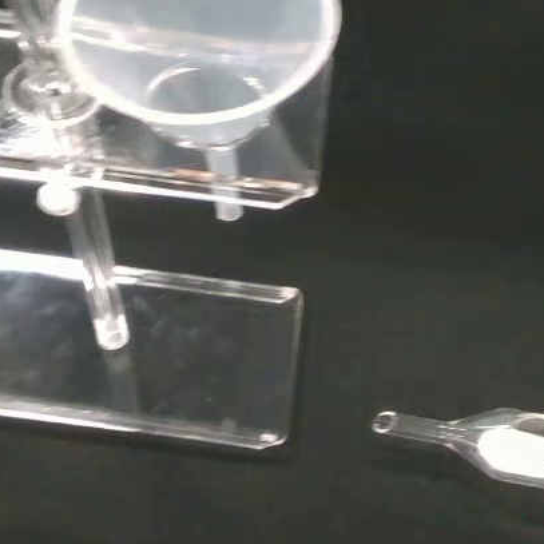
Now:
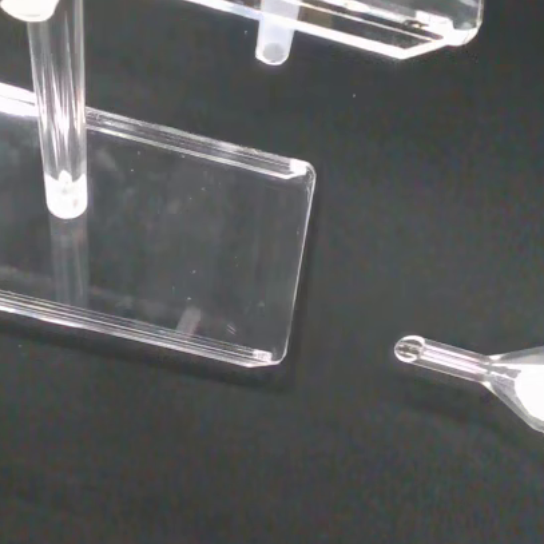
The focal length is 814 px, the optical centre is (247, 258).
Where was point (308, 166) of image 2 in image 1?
[296, 291]
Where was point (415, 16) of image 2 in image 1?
[281, 187]
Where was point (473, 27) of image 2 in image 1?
[315, 186]
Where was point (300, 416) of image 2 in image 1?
[302, 483]
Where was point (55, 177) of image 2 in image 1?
[102, 320]
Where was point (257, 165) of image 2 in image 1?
[256, 294]
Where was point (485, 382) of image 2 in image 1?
[448, 444]
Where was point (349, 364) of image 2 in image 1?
[339, 439]
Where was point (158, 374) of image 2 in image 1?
[189, 460]
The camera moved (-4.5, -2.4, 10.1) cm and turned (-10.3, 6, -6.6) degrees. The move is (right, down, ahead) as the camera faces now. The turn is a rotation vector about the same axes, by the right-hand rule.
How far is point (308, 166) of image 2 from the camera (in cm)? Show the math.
Same point in image 1: (296, 291)
Lens distortion: small
Corrected for the turn = (296, 291) rotated by (10.3, -6, 6.6) degrees = (215, 145)
Shift in x = 215 - 308 = -93 px
Pixels from centre = 215 - 247 = -32 px
Depth = (focal length * move right - pixels from centre * move ahead) / shift = (814 * (-4.5) - (-32) * 10.1) / (-93) = (-3663 - (-323.2)) / (-93) = -3339.8 / (-93) = 35.9 cm
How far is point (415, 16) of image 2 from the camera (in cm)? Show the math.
Same point in image 1: (281, 187)
Lens distortion: small
Corrected for the turn = (281, 187) rotated by (10.3, -6, 6.6) degrees = (212, 35)
Shift in x = 212 - 415 = -203 px
Pixels from centre = 212 - 247 = -35 px
Depth = (focal length * move right - pixels from centre * move ahead) / shift = (814 * (-4.5) - (-35) * 10.1) / (-203) = (-3663 - (-353.5)) / (-203) = -3309.5 / (-203) = 16.3 cm
